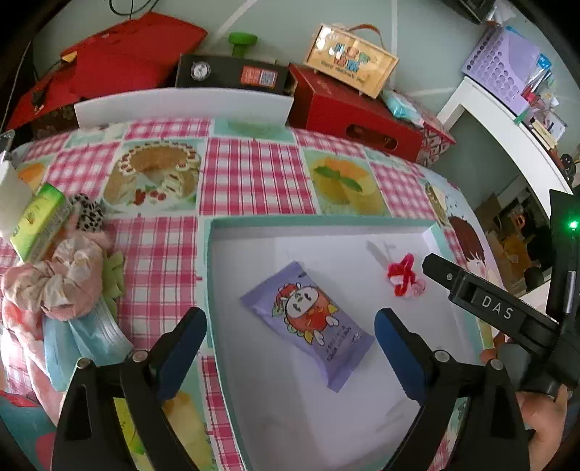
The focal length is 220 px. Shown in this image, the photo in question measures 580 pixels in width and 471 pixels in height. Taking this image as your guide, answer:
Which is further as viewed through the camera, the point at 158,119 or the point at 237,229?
the point at 158,119

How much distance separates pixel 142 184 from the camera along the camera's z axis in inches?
7.46

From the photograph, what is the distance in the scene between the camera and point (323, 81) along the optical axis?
398 mm

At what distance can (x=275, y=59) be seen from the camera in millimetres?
440

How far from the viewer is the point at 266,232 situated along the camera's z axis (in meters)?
0.194

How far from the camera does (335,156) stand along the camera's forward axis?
0.300 metres

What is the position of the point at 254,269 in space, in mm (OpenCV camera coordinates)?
(-29, 17, 182)

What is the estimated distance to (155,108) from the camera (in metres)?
0.254

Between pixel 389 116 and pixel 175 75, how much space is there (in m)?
0.451

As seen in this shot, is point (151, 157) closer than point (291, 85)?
Yes

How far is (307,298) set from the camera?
0.540ft

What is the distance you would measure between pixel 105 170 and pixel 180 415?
25.9 cm

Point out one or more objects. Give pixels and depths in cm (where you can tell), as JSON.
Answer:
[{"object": "white tray", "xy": [210, 275], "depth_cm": 16.0}, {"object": "pink scrunchie", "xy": [69, 275]}, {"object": "purple snack pouch", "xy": [308, 321], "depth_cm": 15.5}]

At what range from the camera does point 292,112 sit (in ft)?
1.387

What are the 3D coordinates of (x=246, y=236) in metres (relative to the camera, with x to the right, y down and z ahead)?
(-0.037, -0.011, 0.190)

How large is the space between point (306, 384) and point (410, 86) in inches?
33.33

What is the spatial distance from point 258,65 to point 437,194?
405 millimetres

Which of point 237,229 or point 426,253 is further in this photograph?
point 426,253
